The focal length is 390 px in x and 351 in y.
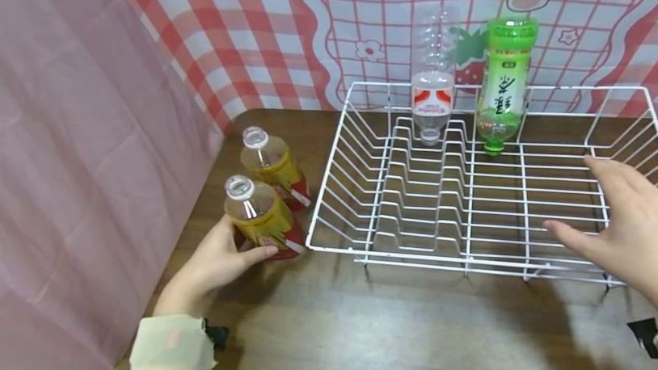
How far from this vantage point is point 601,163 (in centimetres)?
35.4

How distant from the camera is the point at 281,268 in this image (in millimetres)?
603

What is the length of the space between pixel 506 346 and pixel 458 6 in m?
0.503

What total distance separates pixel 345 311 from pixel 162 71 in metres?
0.457

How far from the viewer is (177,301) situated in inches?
18.26

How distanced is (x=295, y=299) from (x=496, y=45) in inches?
18.68

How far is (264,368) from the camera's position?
1.681 feet

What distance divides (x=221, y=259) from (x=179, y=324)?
8.8cm

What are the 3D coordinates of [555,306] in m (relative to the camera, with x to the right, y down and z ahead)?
(0.301, 0.180, 0.479)

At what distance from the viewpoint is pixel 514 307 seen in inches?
19.25

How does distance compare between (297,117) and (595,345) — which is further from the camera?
(297,117)

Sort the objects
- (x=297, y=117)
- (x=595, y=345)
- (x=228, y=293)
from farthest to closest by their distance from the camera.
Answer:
(x=297, y=117)
(x=228, y=293)
(x=595, y=345)

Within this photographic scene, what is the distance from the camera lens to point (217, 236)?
1.688ft

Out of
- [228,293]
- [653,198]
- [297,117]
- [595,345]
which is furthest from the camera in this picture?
[297,117]

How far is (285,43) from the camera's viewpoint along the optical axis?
2.157ft

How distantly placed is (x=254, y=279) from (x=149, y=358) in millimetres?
197

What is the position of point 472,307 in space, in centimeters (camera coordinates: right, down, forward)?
(19.3, 18.4, 50.2)

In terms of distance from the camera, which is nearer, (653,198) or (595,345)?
(653,198)

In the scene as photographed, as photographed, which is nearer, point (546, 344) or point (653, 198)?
point (653, 198)

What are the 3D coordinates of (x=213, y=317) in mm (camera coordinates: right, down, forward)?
(-161, 210, 576)

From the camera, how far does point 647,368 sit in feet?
1.349

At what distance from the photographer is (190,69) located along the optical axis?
0.679 meters

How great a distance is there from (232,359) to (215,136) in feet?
1.432
